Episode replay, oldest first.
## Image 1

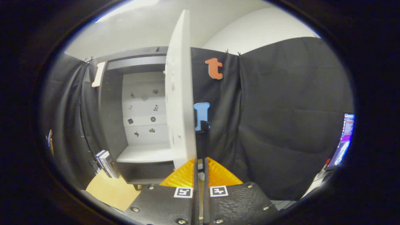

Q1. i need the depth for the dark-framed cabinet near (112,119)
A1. ~441 millimeters

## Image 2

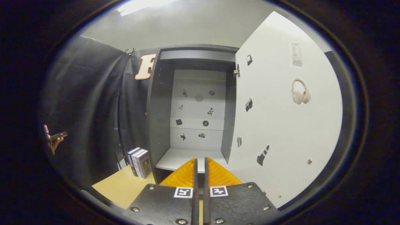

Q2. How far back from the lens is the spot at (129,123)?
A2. ~694 millimeters

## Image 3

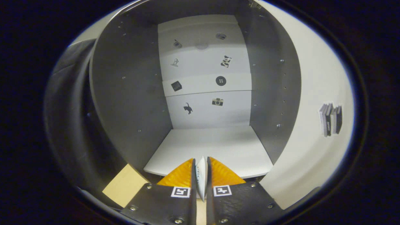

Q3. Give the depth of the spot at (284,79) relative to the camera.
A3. ~149 millimeters

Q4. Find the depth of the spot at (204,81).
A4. ~389 millimeters

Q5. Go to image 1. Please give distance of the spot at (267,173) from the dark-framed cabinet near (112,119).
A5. ~1274 millimeters

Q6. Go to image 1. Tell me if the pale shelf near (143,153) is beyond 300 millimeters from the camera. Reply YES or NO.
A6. YES

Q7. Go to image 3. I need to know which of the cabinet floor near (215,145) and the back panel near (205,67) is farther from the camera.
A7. the back panel

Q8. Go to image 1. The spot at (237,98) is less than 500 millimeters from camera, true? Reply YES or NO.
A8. NO

